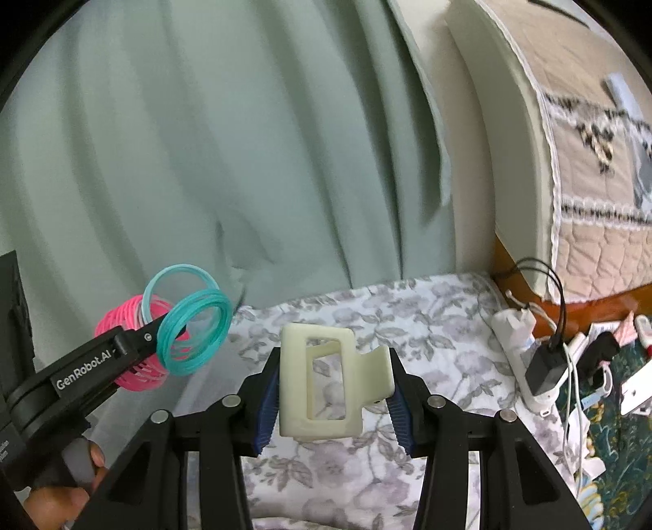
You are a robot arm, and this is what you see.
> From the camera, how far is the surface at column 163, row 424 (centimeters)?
5.8
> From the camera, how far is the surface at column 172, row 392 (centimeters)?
38.2
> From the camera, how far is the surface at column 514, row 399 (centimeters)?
25.0
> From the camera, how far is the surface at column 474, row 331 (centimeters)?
37.4
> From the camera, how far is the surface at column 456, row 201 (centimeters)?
41.2
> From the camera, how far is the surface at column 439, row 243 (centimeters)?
47.1
